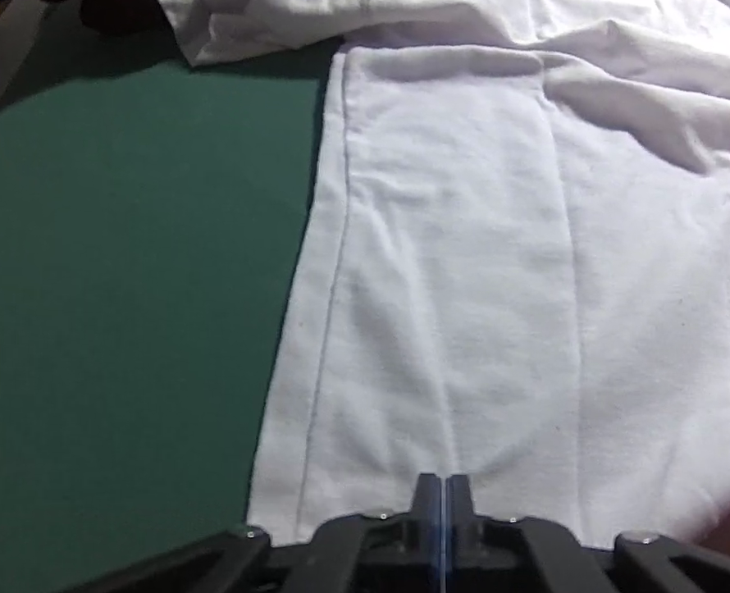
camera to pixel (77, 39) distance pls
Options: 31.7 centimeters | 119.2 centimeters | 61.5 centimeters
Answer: 31.7 centimeters
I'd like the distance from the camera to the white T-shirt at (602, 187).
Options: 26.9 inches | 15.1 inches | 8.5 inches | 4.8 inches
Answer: 8.5 inches
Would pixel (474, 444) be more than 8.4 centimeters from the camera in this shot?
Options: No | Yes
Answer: Yes
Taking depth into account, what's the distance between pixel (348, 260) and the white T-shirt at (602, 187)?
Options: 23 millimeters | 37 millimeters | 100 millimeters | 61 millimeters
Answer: 100 millimeters
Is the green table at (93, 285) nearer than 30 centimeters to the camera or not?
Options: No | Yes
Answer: Yes
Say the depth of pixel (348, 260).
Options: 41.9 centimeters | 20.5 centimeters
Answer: 20.5 centimeters
